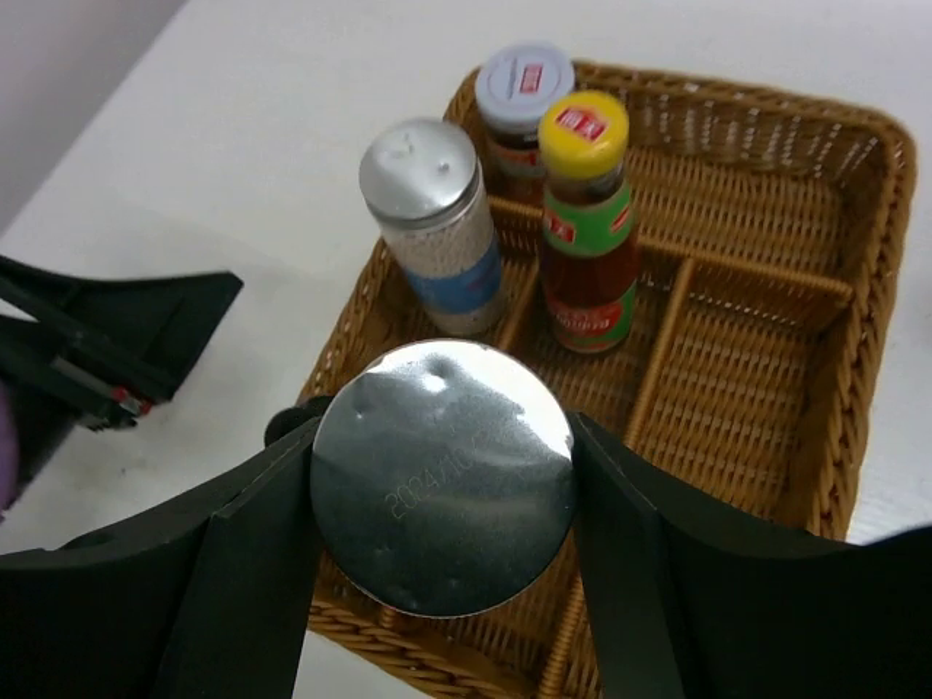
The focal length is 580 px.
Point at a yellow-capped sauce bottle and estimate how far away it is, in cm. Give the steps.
Location: (590, 261)
Edge pixels: (543, 223), (633, 222)
Span in pixels = √((633 − 543)² + (223 − 222)²) = 90 px
Actual span ≈ 4.0 cm
Distance = focal length × actual span ÷ span in pixels = 580 × 4.0 ÷ 90 = 25.8 cm
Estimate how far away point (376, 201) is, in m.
0.27
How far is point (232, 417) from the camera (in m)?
0.42
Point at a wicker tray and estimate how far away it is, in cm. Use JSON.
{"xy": [772, 195], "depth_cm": 38.9}
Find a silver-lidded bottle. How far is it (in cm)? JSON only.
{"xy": [423, 188], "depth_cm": 26.6}
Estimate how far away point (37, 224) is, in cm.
53.8
